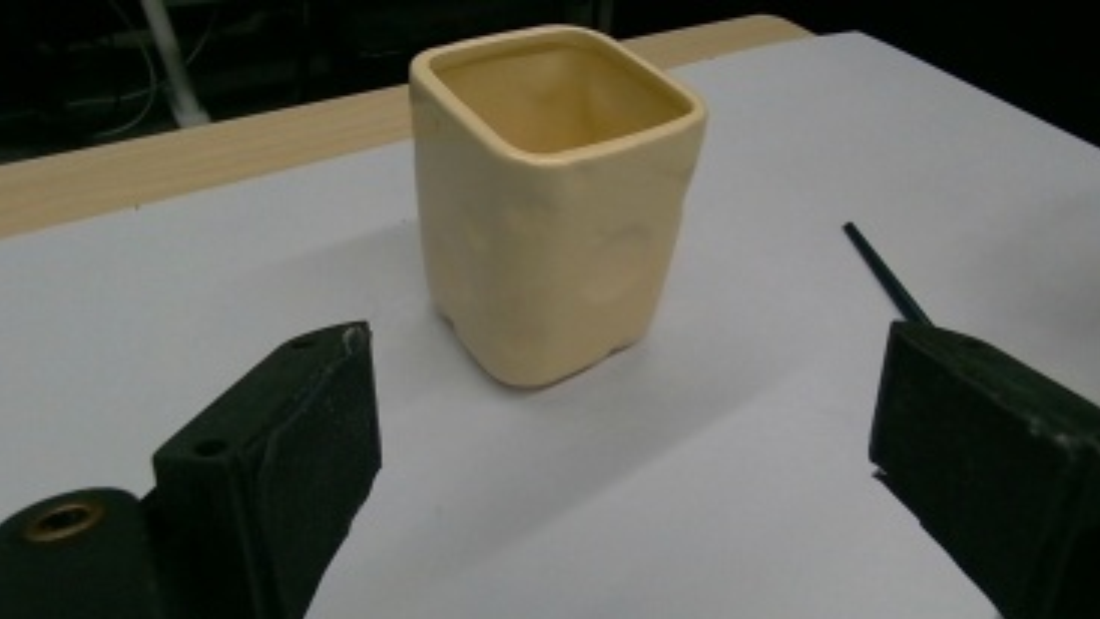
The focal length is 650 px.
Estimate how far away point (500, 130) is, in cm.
26.5
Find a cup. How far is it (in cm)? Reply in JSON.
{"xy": [557, 127], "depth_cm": 27.7}
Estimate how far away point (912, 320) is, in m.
0.329
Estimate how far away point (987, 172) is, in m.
0.444
